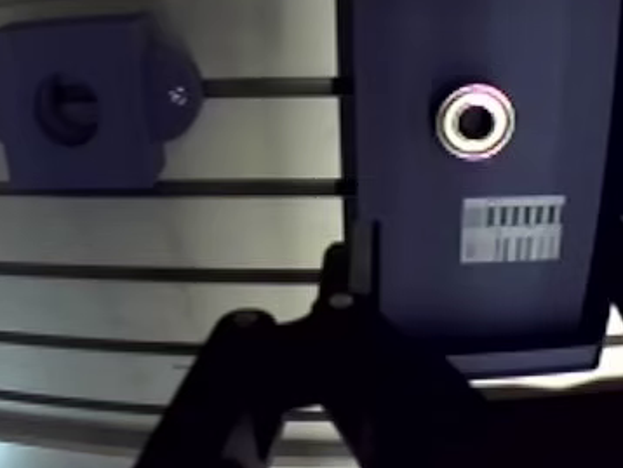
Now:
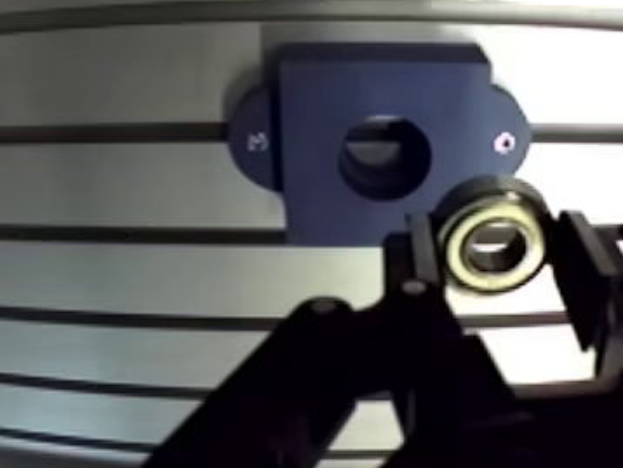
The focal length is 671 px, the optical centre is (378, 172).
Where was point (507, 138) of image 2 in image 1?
[181, 92]
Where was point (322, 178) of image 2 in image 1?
[25, 130]
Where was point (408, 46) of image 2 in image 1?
[86, 17]
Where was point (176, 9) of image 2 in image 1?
out of view
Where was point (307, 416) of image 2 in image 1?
on the gripper
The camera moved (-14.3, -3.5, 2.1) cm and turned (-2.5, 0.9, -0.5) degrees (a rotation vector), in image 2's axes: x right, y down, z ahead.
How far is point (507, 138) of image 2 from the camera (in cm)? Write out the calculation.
Same point in image 1: (181, 92)
Lens distortion: too large to triangulate
Depth by eye ≈ 26.1 cm
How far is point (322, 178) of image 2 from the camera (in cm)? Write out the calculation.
Same point in image 1: (25, 130)
Lens distortion: too large to triangulate
Depth by eye ≈ 24.7 cm
